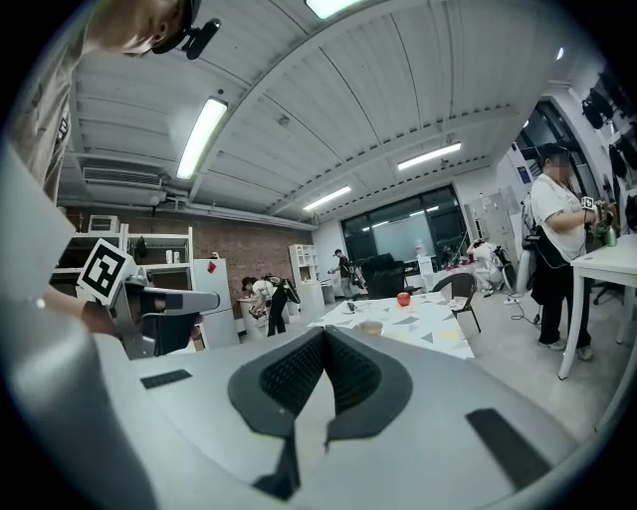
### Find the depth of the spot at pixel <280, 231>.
425.9 cm

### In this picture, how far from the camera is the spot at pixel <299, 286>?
413.3 cm

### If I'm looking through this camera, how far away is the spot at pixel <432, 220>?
361.0 cm

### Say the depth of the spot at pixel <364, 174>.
311.4 cm

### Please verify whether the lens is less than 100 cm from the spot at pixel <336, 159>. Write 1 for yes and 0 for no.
0

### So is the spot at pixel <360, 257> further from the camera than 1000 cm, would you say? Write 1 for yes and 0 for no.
0

